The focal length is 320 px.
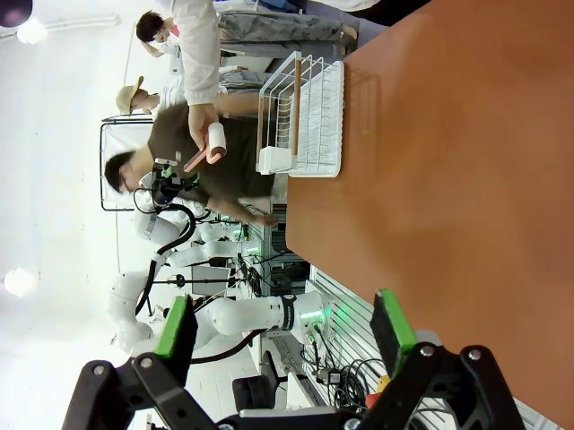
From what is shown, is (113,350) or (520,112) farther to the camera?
(113,350)

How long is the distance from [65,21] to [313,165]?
12.410 feet

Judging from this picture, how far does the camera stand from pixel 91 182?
2.990 meters

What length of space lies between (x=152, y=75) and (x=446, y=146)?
3.400 meters

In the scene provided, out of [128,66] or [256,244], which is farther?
[128,66]

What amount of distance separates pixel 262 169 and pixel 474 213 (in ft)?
2.262

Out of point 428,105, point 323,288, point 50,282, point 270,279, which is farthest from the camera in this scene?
point 50,282

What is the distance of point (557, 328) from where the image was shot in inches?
10.36

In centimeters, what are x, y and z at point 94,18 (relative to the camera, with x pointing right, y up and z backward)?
(-222.0, 233.9, -273.3)

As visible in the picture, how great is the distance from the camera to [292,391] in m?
1.290

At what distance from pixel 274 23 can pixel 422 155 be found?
1646 millimetres

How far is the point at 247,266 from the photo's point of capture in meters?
2.523

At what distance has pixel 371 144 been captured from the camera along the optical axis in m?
0.694

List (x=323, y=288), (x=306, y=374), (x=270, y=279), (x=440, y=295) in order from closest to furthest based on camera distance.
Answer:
(x=440, y=295) < (x=323, y=288) < (x=306, y=374) < (x=270, y=279)

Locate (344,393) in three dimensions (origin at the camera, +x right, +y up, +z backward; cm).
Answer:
(17.9, -53.8, -90.6)

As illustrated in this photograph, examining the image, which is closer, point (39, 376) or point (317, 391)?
point (317, 391)

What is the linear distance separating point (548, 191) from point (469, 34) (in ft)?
0.900

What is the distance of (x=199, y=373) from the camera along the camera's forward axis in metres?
3.010

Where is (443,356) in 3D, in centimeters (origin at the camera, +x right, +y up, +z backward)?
(5.3, -4.6, -9.4)

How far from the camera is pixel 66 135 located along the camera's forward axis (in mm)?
2841

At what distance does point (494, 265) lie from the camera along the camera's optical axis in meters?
0.373

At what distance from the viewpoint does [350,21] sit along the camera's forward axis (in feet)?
6.774

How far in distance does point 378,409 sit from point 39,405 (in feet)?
12.295
